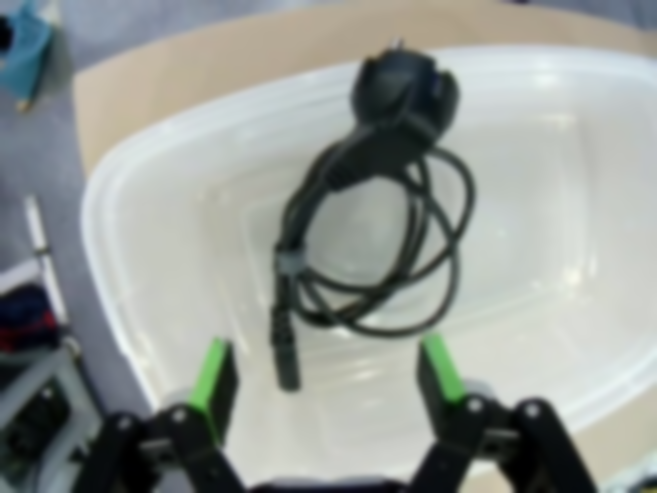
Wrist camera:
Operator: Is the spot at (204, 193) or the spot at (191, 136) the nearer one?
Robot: spot at (191, 136)
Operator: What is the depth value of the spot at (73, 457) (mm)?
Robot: 1108
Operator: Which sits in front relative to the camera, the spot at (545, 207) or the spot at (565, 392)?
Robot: spot at (565, 392)
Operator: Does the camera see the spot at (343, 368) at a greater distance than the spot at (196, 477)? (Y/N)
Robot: Y
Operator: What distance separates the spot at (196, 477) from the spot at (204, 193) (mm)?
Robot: 179
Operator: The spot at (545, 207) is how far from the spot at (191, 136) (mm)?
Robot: 249
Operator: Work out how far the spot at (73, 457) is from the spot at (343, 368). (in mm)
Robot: 1540
